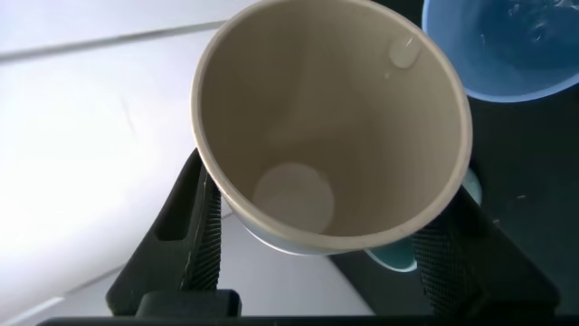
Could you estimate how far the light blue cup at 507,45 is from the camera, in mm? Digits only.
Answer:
181
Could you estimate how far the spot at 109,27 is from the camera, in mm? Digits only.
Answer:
272
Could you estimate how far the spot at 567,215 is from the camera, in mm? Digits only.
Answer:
211
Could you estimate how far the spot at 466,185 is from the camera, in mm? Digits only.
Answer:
252
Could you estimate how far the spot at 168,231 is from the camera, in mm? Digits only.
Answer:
81
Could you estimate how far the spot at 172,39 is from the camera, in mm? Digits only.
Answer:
312
